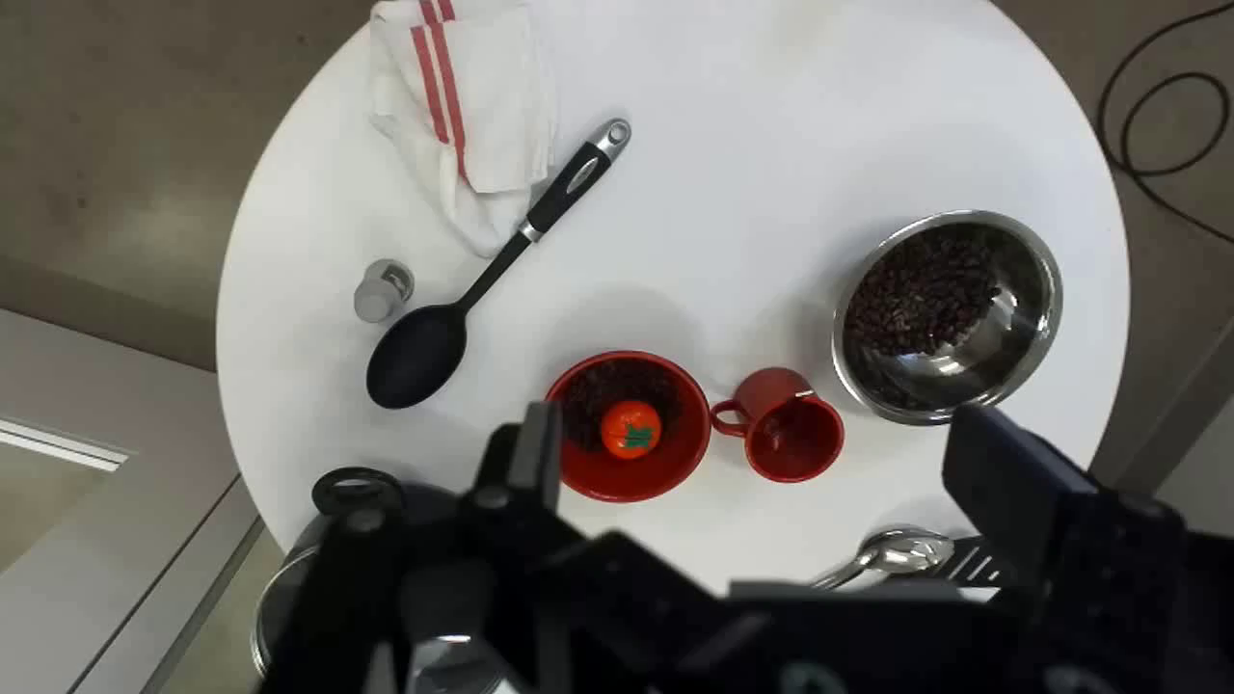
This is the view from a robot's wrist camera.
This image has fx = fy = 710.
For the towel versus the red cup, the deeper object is the red cup.
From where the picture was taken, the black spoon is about 659 mm away.
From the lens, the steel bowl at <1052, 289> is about 627 mm away.
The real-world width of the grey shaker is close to 42 mm.
